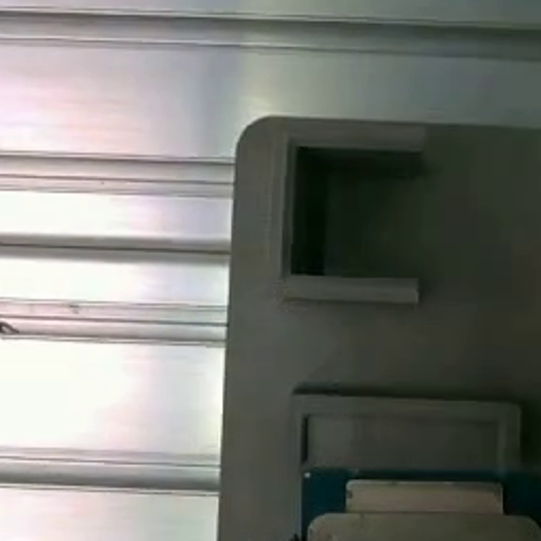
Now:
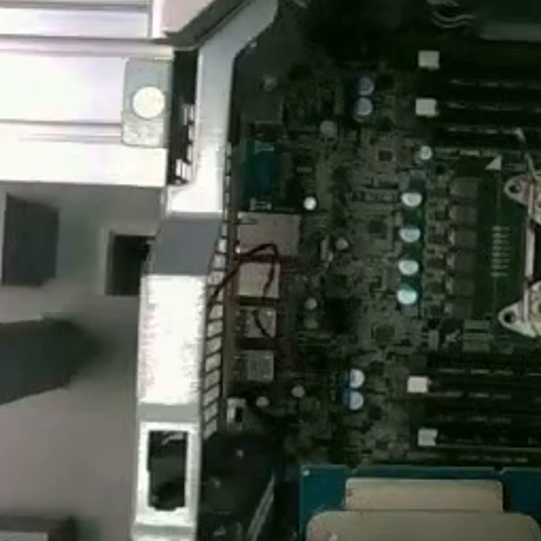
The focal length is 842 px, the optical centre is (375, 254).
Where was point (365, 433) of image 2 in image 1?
out of view
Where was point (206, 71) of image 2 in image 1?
out of view
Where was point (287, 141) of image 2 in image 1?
out of view
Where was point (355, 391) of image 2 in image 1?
out of view
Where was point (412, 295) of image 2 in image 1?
out of view
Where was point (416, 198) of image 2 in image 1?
out of view
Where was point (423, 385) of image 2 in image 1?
out of view
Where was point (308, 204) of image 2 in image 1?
out of view
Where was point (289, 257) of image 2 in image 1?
out of view
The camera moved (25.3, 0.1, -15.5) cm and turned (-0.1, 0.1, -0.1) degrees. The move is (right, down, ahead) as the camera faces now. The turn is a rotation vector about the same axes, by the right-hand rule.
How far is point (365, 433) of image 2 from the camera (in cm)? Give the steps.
Same point in image 1: out of view, so can't triangulate
Estimated depth ~ 36.1 cm
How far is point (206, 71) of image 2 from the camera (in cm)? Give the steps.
Same point in image 1: out of view, so can't triangulate
Estimated depth ~ 23.0 cm
